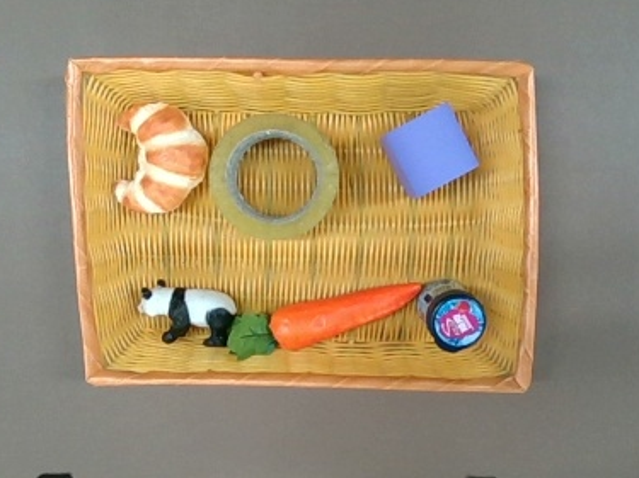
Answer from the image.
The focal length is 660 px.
Which object has the smaller footprint in reality, the tape or the basket located at column 469, row 233? Answer: tape
From the camera's view, to reach the basket located at column 469, row 233, which way must the tape travel horizontally? Answer: right
If the tape is your reference, is the basket located at column 469, row 233 up or down in this image? Answer: down
